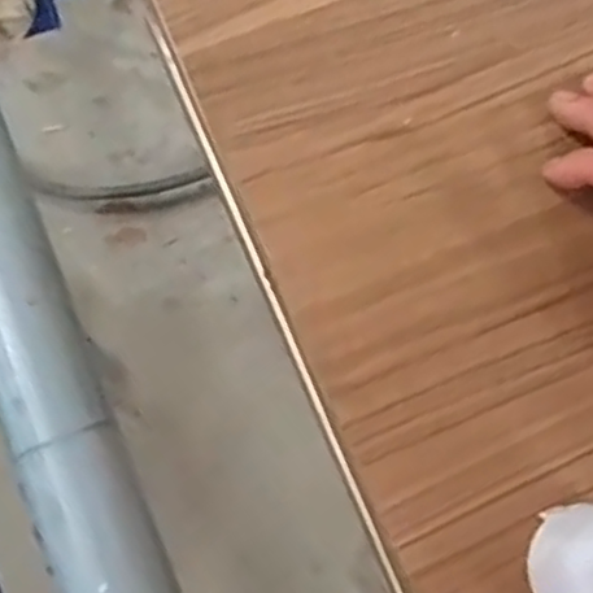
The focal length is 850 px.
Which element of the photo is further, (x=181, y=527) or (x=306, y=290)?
(x=181, y=527)

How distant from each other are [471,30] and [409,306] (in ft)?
0.483

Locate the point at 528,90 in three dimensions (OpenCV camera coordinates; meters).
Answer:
(0.115, -0.102, 0.425)

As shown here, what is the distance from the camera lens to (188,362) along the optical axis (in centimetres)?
101.2

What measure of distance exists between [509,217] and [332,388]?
0.121m

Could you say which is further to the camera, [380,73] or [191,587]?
[191,587]

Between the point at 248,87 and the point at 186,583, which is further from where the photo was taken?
the point at 186,583

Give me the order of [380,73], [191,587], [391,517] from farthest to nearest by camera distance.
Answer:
[191,587] > [380,73] > [391,517]

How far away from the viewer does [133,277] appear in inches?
40.72

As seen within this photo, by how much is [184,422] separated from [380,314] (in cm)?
64.2

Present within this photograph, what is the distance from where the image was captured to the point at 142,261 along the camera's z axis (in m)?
1.043

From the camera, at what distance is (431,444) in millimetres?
381

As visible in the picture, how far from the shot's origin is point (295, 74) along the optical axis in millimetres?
412

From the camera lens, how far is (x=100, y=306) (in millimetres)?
1015

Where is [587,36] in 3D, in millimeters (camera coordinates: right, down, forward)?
(147, -131, 435)

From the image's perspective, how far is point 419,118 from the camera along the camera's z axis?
0.415 meters

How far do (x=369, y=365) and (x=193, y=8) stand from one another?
0.642 ft

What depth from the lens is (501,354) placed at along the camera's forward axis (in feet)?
1.293

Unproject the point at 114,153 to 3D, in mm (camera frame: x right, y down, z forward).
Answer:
(-238, -187, 1098)

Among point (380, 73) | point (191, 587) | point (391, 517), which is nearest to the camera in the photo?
point (391, 517)

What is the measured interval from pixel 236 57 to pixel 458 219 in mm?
132

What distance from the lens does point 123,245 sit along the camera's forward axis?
104.5 cm

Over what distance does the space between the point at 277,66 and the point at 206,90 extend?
36mm
